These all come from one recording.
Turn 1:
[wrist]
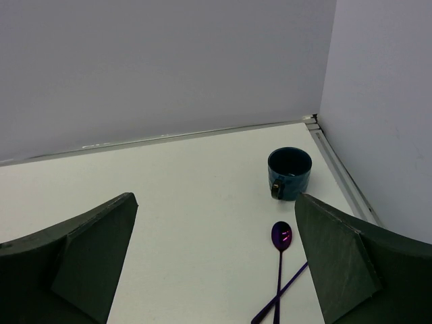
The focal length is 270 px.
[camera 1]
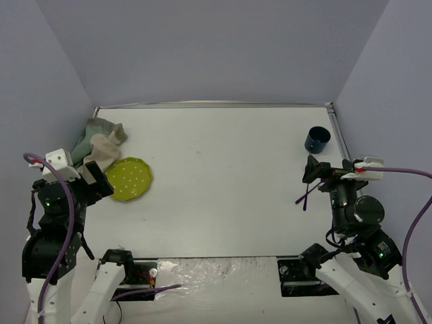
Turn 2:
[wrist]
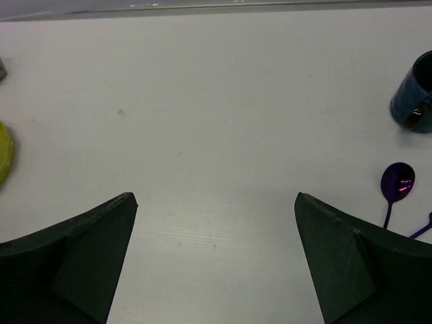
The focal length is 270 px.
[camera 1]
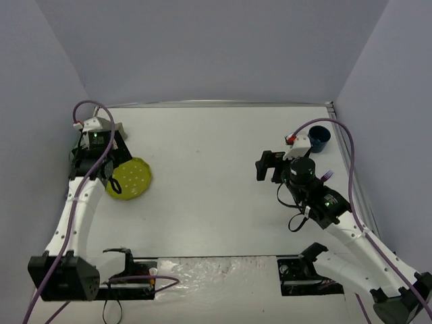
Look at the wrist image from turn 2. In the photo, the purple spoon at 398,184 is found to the right of the gripper.
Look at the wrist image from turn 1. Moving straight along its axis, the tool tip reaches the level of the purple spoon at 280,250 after 12 centimeters.
